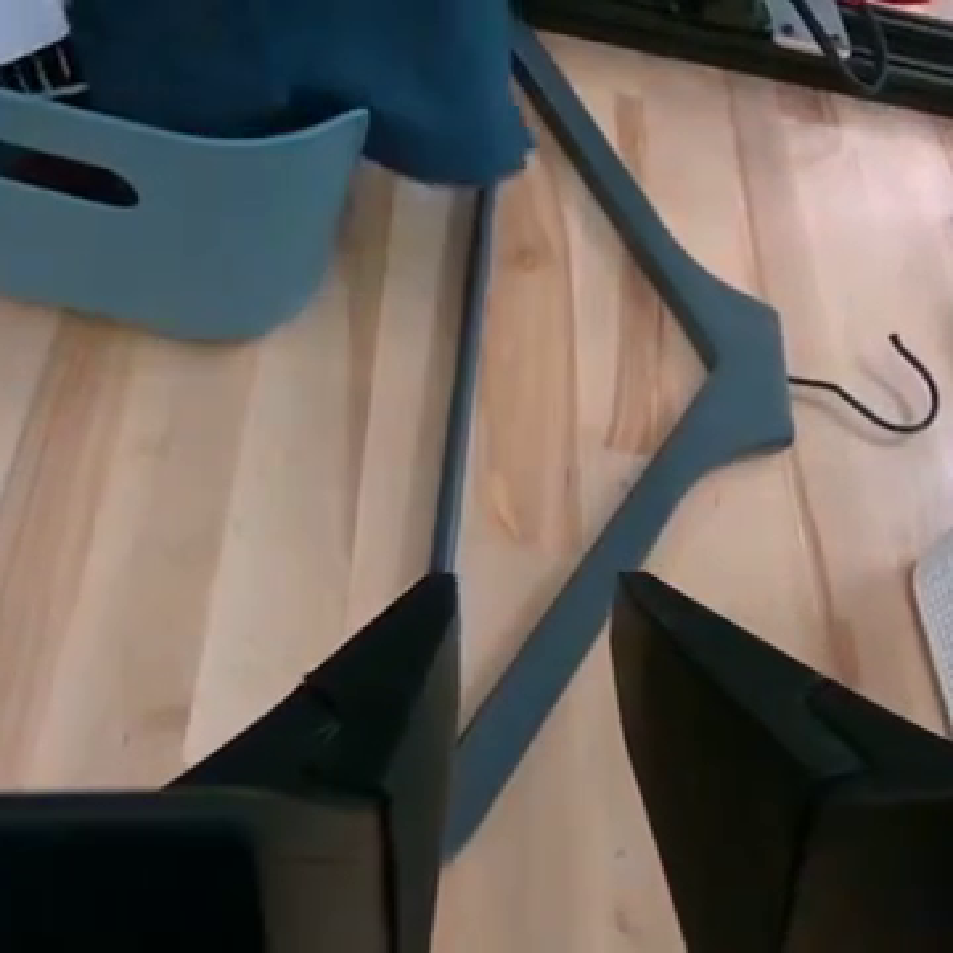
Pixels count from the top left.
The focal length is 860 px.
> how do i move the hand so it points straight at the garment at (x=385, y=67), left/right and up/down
4.0 cm to the left, 8.2 cm up.
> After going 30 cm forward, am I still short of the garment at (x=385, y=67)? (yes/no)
No.
